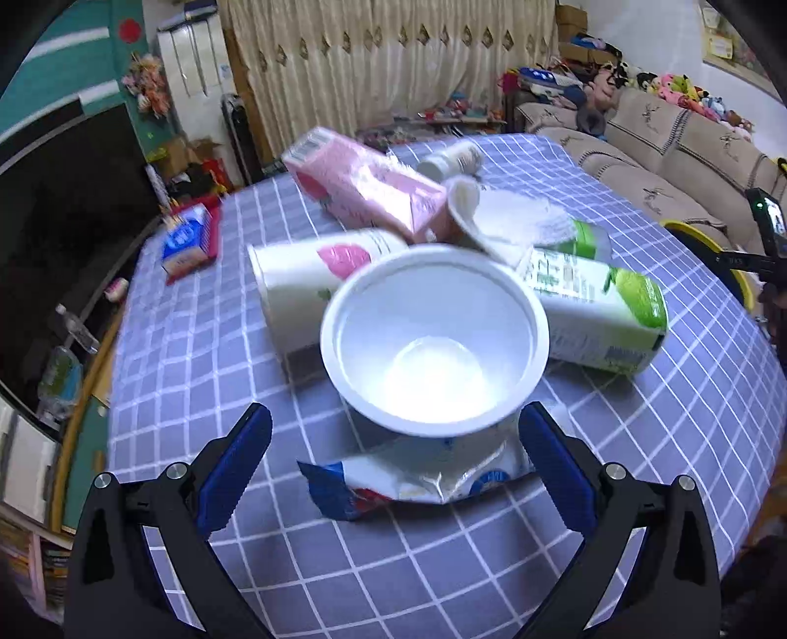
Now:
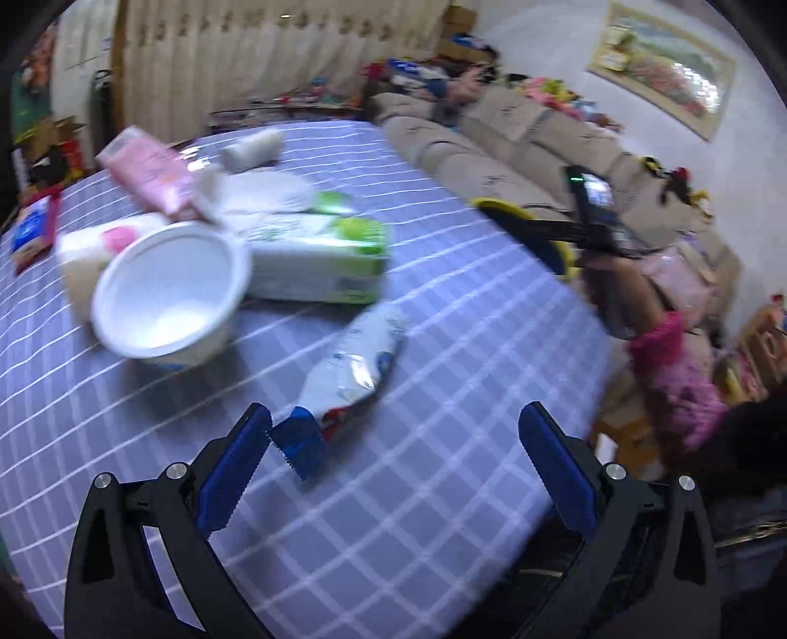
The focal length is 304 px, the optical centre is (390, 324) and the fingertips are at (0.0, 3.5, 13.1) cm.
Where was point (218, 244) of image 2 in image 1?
[497, 281]
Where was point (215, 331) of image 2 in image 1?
[517, 409]
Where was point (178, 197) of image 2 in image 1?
[419, 212]
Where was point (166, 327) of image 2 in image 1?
[412, 381]
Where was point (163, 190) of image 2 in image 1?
[396, 201]
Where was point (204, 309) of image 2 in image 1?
[472, 365]
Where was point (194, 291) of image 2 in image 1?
[450, 334]
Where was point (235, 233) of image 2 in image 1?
[511, 268]
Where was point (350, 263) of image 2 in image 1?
[632, 334]
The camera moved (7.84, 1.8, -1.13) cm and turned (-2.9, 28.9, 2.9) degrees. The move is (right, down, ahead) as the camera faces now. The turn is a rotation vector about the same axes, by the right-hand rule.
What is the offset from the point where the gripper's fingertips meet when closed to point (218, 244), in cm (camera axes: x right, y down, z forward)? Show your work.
In image 1: (497, 281)
Lens distortion: too large to triangulate
Depth ≈ 15.3 cm
Right of the camera ≈ -10.1 cm
Down from the camera ≈ -4.7 cm
Offset = (right, down, depth) - fingertips = (-10.1, -4.7, 15.3) - (0.0, 3.5, 13.1) = (-10.1, -8.2, 2.2) cm
Between the fingers? no
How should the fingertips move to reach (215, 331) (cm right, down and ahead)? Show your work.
In image 1: (517, 409)
Lens distortion: too large to triangulate
Depth ≈ 13.2 cm
Right of the camera ≈ -8.7 cm
Down from the camera ≈ 0.4 cm
Offset = (right, down, depth) - fingertips = (-8.7, 0.4, 13.2) - (0.0, 3.5, 13.1) = (-8.7, -3.1, 0.1) cm
Between the fingers? no
